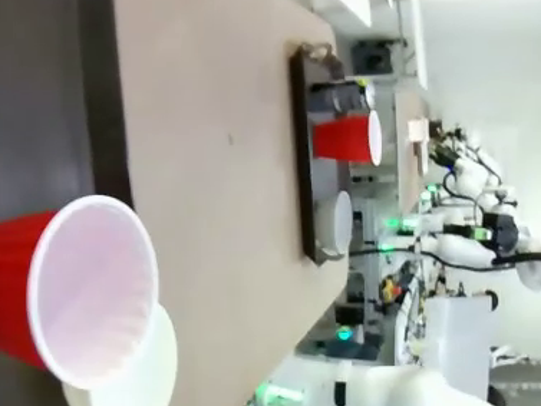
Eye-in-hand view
| distance from the spot at (58, 336) to the spot at (172, 256) (metres) | 0.28 |
| the spot at (345, 178) z-depth (metres) | 1.11 |
| measured depth of the spot at (419, 36) (metres) | 4.34 |
| the spot at (517, 323) depth value (metres) | 5.13 |
| range to the spot at (405, 151) (metres) | 2.72 |
| camera depth of the spot at (172, 256) (metres) | 0.55 |
| the spot at (411, 227) depth from viewpoint (metres) | 3.16 |
| the spot at (58, 336) depth (from camera) (metres) | 0.27 |
